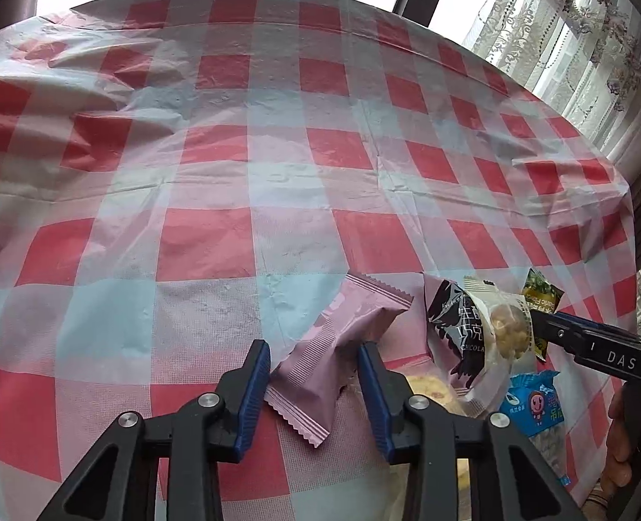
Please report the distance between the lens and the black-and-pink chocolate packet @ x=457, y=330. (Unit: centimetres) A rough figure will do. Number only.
14
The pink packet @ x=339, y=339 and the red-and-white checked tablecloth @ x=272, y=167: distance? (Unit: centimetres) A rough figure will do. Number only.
15
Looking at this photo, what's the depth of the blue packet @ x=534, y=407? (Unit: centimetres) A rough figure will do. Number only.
12
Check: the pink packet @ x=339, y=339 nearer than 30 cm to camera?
Yes
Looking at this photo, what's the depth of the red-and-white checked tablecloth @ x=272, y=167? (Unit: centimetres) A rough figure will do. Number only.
21
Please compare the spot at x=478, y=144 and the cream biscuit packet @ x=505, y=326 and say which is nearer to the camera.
cream biscuit packet @ x=505, y=326
